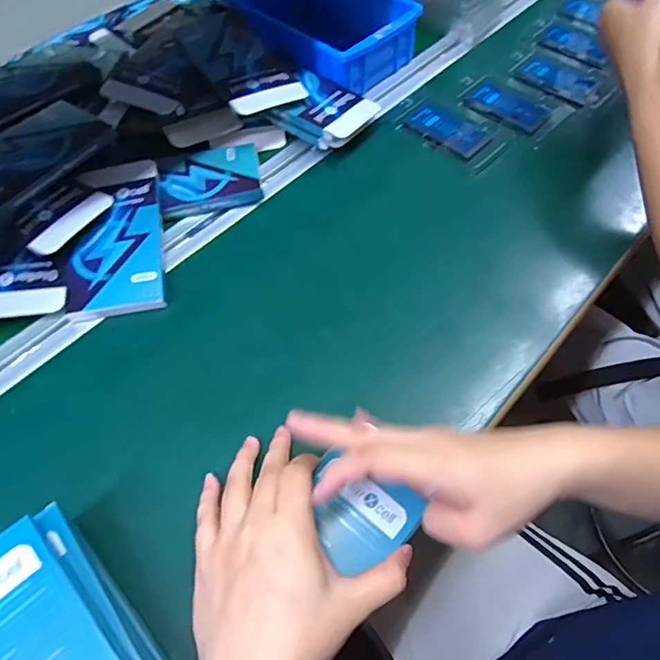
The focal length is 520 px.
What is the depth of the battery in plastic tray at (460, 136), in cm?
54.1
